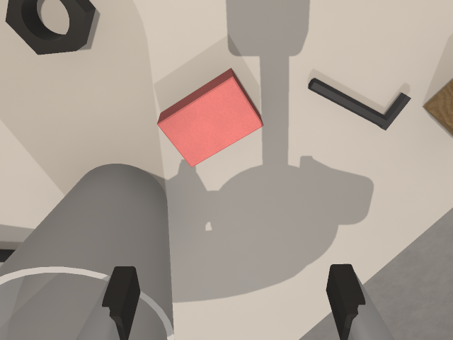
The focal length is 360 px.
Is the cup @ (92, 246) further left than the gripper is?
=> Yes.
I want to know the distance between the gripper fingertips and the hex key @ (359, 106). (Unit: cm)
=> 13.3 centimetres.
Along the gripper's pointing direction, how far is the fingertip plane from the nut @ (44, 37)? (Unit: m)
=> 0.096 metres.
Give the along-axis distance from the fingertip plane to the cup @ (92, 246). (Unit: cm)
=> 2.5 centimetres.
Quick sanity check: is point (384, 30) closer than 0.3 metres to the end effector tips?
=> Yes.
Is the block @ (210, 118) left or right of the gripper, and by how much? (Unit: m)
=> Left: 0.011 metres.
